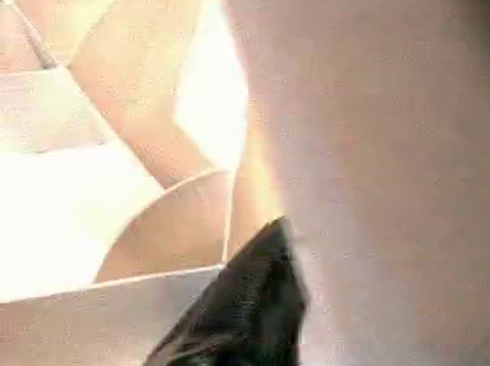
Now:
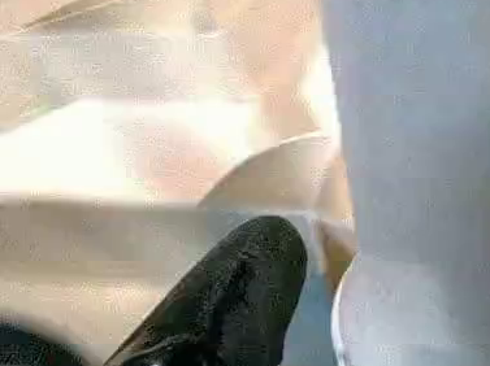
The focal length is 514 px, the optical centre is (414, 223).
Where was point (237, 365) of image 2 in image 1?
on the gripper
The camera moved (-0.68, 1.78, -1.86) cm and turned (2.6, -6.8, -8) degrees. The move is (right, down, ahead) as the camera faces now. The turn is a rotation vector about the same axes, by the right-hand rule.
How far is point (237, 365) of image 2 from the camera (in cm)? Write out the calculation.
Same point in image 1: it moves with the camera, so can't triangulate
Estimated depth ≈ 6.5 cm
